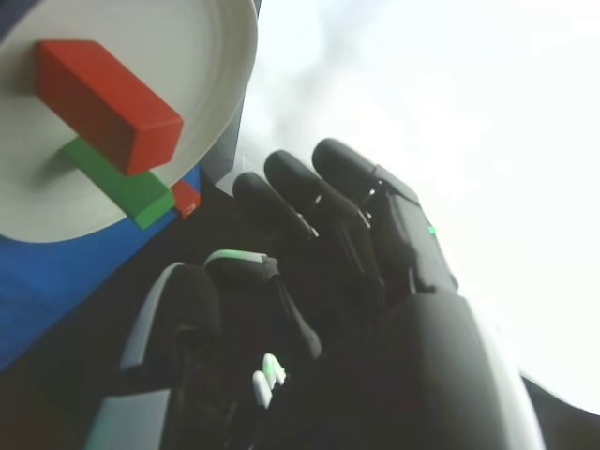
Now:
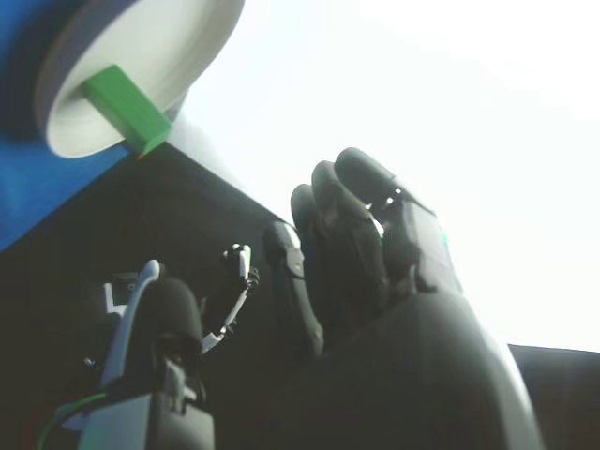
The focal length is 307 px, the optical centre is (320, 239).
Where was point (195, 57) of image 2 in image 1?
[220, 97]
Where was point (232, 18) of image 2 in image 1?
[249, 37]
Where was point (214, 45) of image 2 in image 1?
[238, 78]
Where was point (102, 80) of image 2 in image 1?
[82, 146]
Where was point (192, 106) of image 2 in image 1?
[249, 149]
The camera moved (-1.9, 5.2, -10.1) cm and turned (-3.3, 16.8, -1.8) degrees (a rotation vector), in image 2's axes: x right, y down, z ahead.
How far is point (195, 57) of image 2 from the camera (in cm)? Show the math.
Match in image 1: (220, 97)
Lens distortion: small
Corrected for the turn = (220, 97) rotated by (3.3, -16.8, 1.8) degrees = (107, 45)
Disparity in x = 107 - 195 = -88 px
Pixels from centre = 107 - 320 = -213 px
Depth = (focal length · move right - pixels from centre · move ahead) / disparity = (307 · (-1.9) - (-213) · (-10.1)) / (-88) = (-583.3 - 2151.3) / (-88) = -2734.6 / (-88) = 31.1 cm
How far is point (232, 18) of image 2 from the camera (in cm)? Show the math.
Match in image 1: (249, 37)
Lens distortion: small
Corrected for the turn = (249, 37) rotated by (3.3, -16.8, 1.8) degrees = (146, -21)
Disparity in x = 146 - 232 = -86 px
Pixels from centre = 146 - 320 = -174 px
Depth = (focal length · move right - pixels from centre · move ahead) / disparity = (307 · (-1.9) - (-174) · (-10.1)) / (-86) = (-583.3 - 1757.4) / (-86) = -2340.7 / (-86) = 27.2 cm
